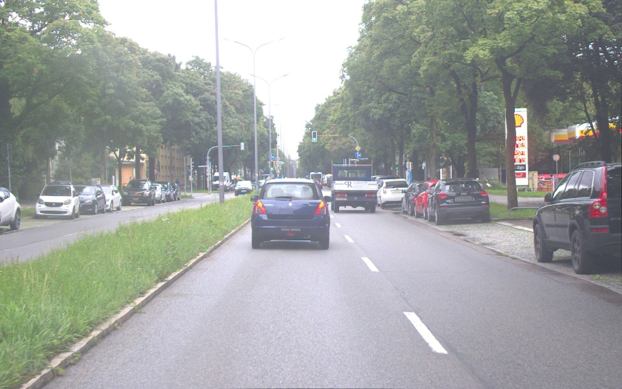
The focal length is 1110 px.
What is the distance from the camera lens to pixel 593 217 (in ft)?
55.4

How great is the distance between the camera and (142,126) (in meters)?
71.9

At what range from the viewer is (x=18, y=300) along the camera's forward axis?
934 centimetres

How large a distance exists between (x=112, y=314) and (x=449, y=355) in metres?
3.30

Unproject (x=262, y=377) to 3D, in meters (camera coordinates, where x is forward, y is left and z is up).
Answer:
(8.55, 0.35, -1.43)

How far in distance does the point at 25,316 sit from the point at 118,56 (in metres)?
42.6

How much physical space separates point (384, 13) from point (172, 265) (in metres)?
31.4

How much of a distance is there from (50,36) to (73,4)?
1.93 metres

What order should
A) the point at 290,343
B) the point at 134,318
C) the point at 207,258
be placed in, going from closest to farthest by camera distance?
1. the point at 290,343
2. the point at 134,318
3. the point at 207,258

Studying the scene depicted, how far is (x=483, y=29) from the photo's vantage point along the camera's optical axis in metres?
39.0

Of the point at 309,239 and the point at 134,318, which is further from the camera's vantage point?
the point at 309,239

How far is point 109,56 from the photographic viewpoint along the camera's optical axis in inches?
2027

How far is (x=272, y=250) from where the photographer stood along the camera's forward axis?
76.0ft

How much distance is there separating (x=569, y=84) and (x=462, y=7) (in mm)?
12506

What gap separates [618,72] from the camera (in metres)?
52.7

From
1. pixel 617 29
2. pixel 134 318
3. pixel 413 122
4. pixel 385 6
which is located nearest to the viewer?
pixel 134 318

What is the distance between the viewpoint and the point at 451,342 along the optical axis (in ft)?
34.7

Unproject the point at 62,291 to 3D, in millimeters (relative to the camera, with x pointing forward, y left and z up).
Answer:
(10641, 2360, -963)

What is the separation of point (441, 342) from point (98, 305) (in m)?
3.24

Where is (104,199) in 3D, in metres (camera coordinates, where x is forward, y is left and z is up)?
(54.02, 9.96, -0.44)

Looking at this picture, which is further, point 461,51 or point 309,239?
point 461,51

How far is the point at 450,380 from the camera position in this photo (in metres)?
8.53

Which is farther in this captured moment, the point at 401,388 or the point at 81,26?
the point at 81,26
